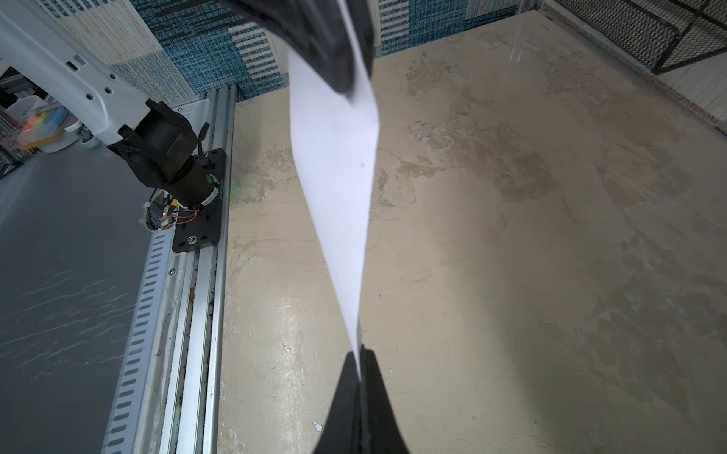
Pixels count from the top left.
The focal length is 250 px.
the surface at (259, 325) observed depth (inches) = 13
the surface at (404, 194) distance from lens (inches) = 15
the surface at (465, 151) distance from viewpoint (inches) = 16
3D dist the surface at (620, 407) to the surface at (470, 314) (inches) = 5
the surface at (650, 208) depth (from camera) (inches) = 12
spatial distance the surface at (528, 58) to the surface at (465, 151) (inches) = 10
